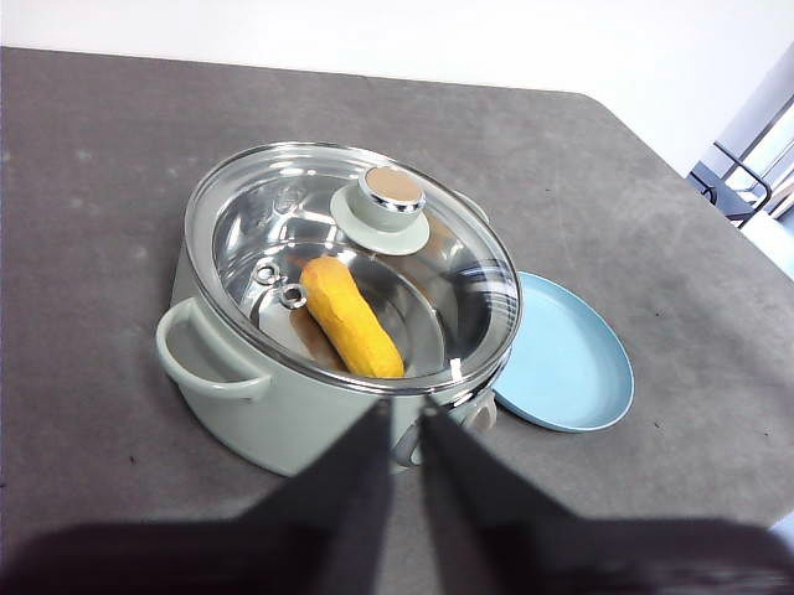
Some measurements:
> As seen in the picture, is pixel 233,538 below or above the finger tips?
Below.
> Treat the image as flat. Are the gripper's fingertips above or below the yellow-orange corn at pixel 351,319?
Below.
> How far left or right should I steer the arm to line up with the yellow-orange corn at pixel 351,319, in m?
Left: 0.043 m.
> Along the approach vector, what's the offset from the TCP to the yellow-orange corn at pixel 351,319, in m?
0.291 m.
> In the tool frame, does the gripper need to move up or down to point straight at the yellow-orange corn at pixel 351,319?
Down.
